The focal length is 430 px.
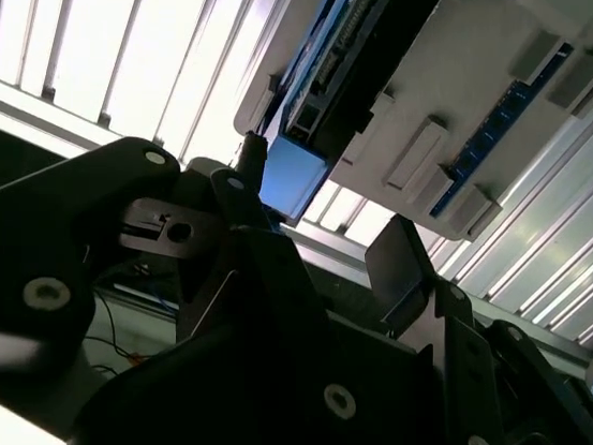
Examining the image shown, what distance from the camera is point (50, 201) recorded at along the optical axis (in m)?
0.077

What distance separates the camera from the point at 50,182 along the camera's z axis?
0.081 metres

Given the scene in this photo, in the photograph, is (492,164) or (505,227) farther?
(505,227)

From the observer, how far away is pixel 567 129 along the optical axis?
0.308 m

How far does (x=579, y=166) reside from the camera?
32.4 centimetres

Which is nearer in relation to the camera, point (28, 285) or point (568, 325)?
point (28, 285)

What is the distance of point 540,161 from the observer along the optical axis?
321 mm

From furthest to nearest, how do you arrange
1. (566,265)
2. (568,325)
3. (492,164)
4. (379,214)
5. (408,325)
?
(568,325) → (566,265) → (379,214) → (492,164) → (408,325)

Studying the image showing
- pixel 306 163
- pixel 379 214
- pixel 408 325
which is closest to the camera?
pixel 408 325

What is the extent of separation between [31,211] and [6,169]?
1385 mm

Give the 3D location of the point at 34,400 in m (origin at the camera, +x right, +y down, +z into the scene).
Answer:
(-0.038, 0.026, 0.060)

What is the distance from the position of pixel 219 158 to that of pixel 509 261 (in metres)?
0.262

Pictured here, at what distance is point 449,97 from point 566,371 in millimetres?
335

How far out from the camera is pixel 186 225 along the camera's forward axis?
99 mm

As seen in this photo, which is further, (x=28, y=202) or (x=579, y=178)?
(x=579, y=178)

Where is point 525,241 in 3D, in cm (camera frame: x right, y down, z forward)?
(19.5, 1.6, 35.8)

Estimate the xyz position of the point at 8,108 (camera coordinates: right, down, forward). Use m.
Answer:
(-0.205, -0.081, 0.298)

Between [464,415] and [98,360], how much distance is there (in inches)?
62.74

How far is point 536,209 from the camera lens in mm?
343

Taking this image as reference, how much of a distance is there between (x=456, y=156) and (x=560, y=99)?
73 millimetres

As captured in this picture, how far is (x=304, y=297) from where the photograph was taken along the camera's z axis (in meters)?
0.079

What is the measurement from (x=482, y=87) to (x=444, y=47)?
0.039 metres

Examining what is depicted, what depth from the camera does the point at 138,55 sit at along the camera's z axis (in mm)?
281
